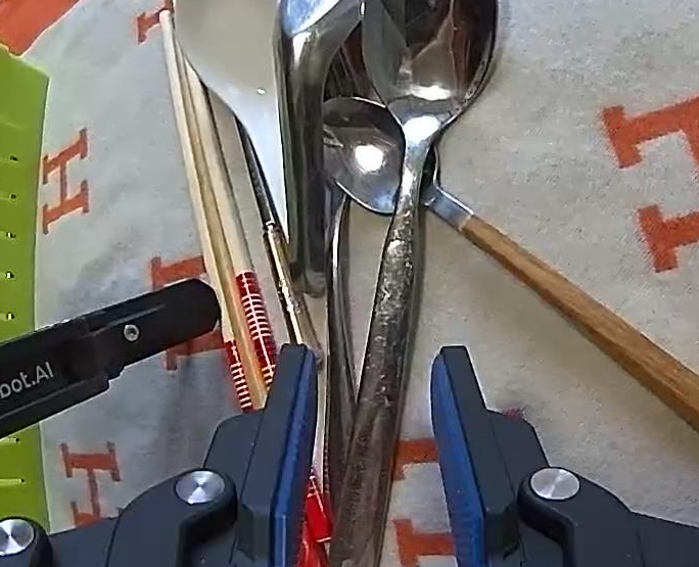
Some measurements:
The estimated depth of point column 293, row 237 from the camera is 19 centimeters.
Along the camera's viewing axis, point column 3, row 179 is 29 centimeters out.
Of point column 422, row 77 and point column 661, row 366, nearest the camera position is point column 661, row 366.
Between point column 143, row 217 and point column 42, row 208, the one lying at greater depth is point column 42, row 208.
